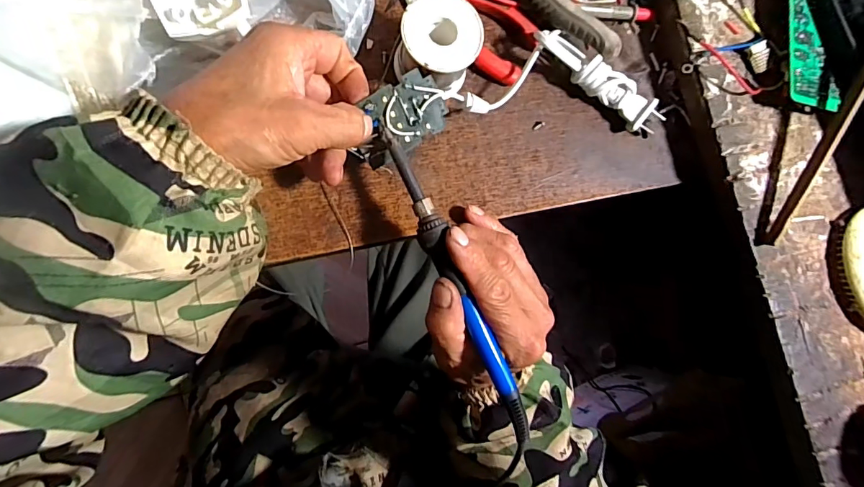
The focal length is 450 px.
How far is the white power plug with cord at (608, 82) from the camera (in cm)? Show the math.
Opposite edges: (538, 32), (652, 131)
True size across the line of sight: about 11.2 cm
Apparent size = sqrt((652 - 538)^2 + (131 - 32)^2) = 151 px
Depth = focal length * true size / apparent size = 450 * 11.2 / 151 = 33.4 cm
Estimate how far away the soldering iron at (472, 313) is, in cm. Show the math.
Opposite edges: (385, 126), (519, 431)
True size across the line of sight: about 20.8 cm
Apparent size = sqrt((519 - 385)^2 + (431 - 126)^2) = 333 px
Depth = focal length * true size / apparent size = 450 * 20.8 / 333 = 28.1 cm
